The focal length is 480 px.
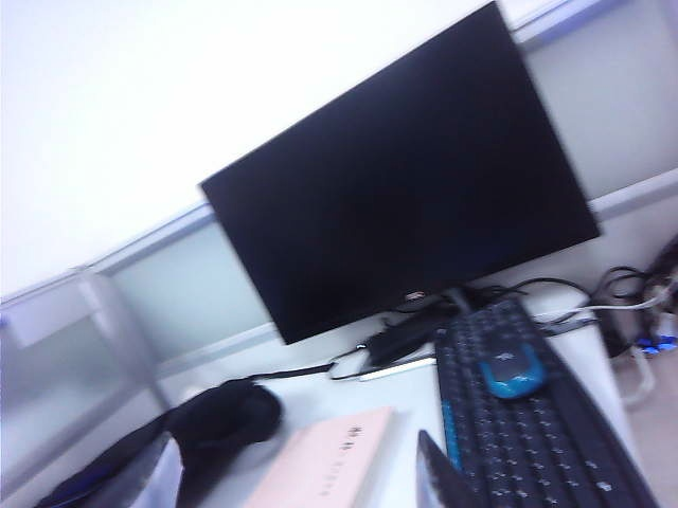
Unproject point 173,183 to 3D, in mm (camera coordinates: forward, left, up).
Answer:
(962, 342, 137)

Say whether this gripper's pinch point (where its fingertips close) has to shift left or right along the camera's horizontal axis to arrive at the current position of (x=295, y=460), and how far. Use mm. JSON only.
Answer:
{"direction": "left", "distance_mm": 54}

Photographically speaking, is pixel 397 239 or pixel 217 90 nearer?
pixel 397 239

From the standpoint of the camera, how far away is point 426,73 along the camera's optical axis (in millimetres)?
620

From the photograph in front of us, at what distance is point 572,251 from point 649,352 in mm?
184

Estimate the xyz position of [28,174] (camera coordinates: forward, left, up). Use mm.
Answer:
(1097, 719, 178)

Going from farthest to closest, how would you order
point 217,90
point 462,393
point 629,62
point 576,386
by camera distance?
point 217,90 > point 629,62 > point 462,393 > point 576,386

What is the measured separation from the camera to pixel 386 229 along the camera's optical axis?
0.713 meters

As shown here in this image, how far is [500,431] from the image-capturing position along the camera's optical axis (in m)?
0.456

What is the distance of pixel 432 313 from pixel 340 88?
1.302 feet

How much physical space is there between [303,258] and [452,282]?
0.793 feet

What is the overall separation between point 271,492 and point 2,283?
1.073 m

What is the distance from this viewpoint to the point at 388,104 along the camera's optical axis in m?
0.651

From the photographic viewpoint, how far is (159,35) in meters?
0.873

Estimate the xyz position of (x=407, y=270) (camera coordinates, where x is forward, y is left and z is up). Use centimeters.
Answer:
(72.3, -9.4, -2.7)

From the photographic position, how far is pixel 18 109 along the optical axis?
1048 millimetres

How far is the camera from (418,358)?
733 millimetres

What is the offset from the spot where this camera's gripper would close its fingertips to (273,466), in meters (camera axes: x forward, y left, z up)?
(0.522, 0.082, -0.236)

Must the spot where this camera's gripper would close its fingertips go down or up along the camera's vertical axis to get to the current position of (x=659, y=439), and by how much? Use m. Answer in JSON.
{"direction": "down", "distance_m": 0.144}

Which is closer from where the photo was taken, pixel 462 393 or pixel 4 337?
pixel 462 393

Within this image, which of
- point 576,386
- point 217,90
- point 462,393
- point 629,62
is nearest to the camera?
point 576,386

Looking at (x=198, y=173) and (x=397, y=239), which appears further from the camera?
(x=198, y=173)

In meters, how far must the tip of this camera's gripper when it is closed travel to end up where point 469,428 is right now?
0.435

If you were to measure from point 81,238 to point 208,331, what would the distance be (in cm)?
36.3

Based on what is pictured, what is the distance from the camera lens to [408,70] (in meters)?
0.627

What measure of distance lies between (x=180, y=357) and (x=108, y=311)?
18.9 centimetres

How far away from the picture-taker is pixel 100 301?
108.0cm
